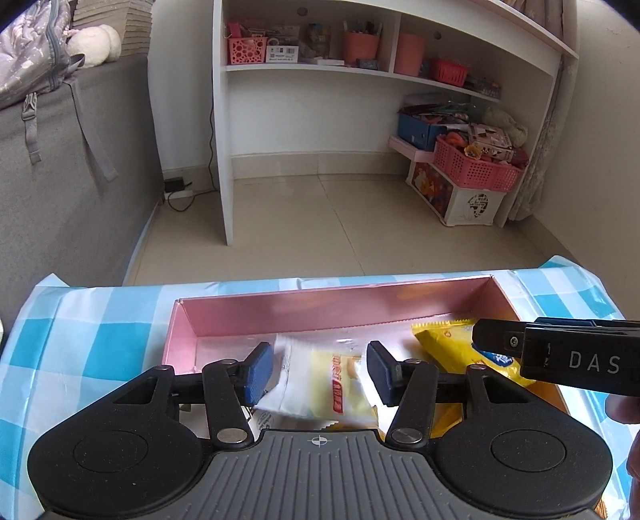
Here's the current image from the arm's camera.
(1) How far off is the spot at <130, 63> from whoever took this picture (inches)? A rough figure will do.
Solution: Approx. 20in.
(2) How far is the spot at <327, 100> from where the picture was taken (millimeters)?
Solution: Approx. 942mm.
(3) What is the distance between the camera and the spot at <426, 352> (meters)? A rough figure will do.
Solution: Approx. 0.22m.
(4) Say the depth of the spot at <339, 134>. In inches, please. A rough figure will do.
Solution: Approx. 41in.
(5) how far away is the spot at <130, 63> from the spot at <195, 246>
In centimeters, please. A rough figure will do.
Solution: Approx. 55cm.
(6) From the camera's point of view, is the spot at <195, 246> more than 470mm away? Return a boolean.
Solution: True
